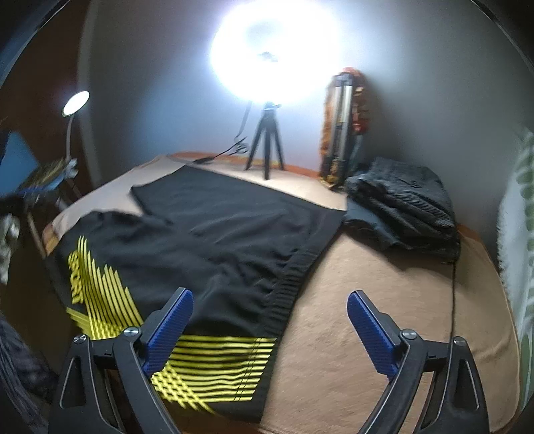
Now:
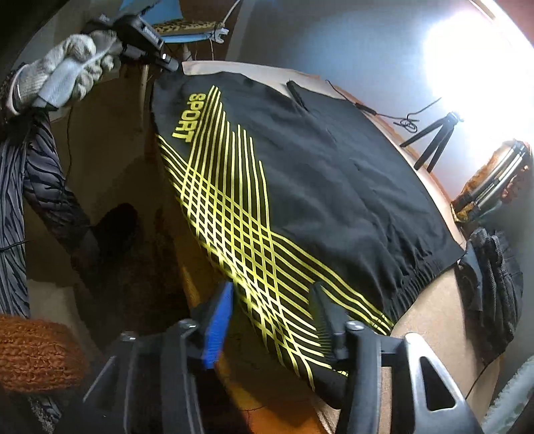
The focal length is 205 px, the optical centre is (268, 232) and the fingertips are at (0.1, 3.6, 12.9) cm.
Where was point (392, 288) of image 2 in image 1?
[256, 313]
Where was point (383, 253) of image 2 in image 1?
[233, 294]
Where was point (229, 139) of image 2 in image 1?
[102, 283]
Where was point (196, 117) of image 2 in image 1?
[79, 276]
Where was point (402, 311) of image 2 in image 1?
[282, 322]
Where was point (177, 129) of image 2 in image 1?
[72, 294]
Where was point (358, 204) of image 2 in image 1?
[205, 267]
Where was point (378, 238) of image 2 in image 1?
[227, 284]
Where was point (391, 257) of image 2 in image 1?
[245, 290]
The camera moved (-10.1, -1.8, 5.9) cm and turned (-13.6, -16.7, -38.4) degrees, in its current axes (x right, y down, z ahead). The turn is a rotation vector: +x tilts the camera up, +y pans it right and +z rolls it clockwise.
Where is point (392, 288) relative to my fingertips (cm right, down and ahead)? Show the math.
Same point in image 1: (256, 313)
Lens distortion: too large to triangulate
Estimated depth ≈ 15.7 cm
Right of the camera ≈ 11.4 cm
Down from the camera ≈ 5.1 cm
From the fingertips = (right, down, depth) − fingertips = (11.4, 5.1, 15.7) − (0.1, 3.6, 12.9) = (11.3, 1.5, 2.8) cm
If I closed now, would that point be between the fingertips? no
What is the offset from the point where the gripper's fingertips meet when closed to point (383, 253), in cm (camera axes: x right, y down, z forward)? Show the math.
Same point in image 1: (233, 294)
Lens distortion: too large to triangulate
Estimated depth ≈ 17.1 cm
Right of the camera ≈ 10.9 cm
Down from the camera ≈ 2.0 cm
From the fingertips = (right, down, depth) − fingertips = (10.9, 2.0, 17.1) − (0.1, 3.6, 12.9) = (10.8, -1.6, 4.2) cm
If I closed now, would that point be between the fingertips? no
